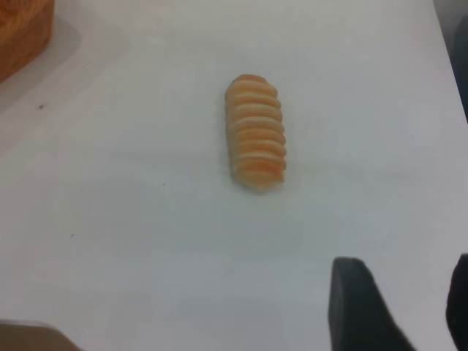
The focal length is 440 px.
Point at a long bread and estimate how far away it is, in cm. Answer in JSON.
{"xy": [257, 132], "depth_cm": 46.1}
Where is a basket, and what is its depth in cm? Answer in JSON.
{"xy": [22, 32], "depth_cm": 47.8}
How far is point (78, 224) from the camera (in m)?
0.443
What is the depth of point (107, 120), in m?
0.510
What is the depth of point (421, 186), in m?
0.490
